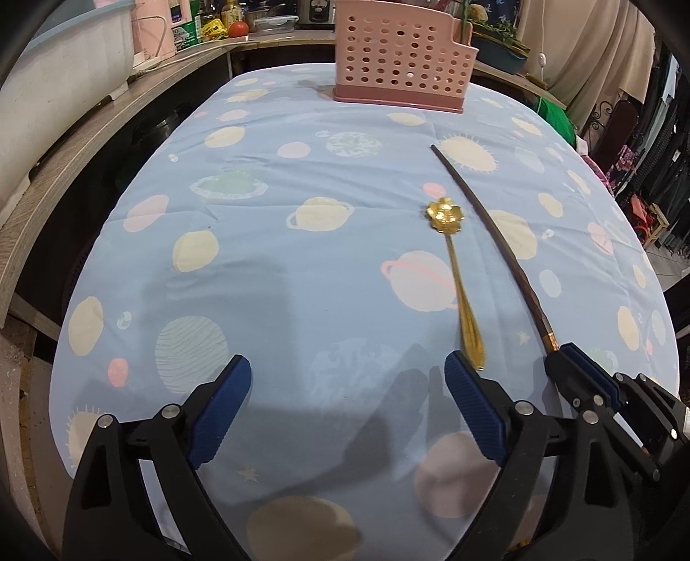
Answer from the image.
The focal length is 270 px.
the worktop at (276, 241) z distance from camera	6 inches
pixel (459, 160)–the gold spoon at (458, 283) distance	6 inches
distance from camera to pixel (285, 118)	10 inches
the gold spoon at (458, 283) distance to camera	6 inches
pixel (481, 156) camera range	9 inches
